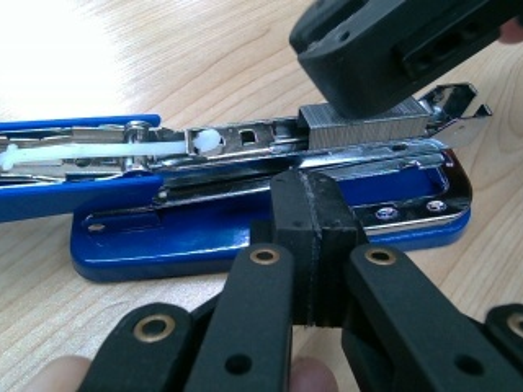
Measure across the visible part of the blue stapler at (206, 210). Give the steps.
Real size ≈ 4.4 cm
Edges: (200, 127), (212, 272)
Size in the image = √((212 − 200)² + (272 − 127)²) = 145 px
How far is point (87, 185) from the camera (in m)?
0.090
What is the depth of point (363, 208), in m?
0.115
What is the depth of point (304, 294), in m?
0.071
